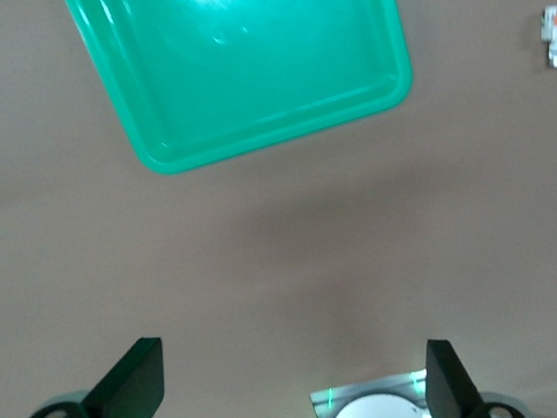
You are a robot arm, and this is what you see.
How much lateral travel brings the tool tip in line with the green tray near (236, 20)? Report lengths in centimetres. Tell me briefly.
8.8 cm to the left, more or less.
What is the distance between the camera and the green tray? Report lengths in centimetres. Tell me briefly.
About 49.8 cm.
Find the gripper-frame vertical offset from the pointing axis to the green tray. Report lengths in centimetres. Tell me briefly.
Should be 21.1 cm up.
